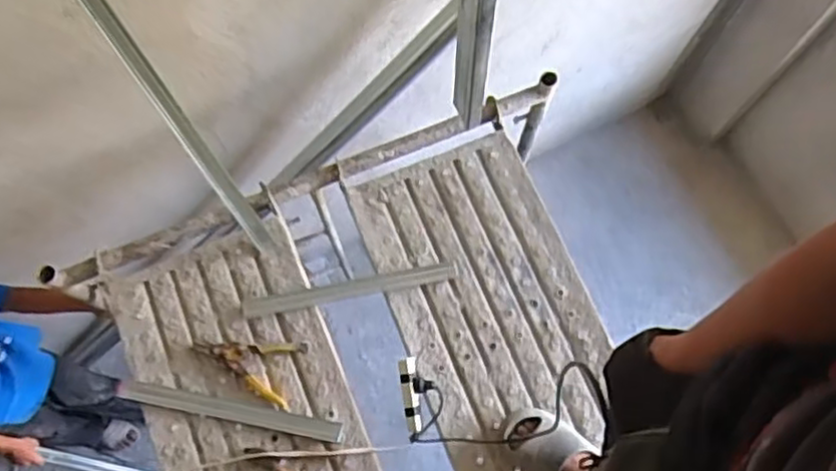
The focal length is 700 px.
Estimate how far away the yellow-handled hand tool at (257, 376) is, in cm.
141.5
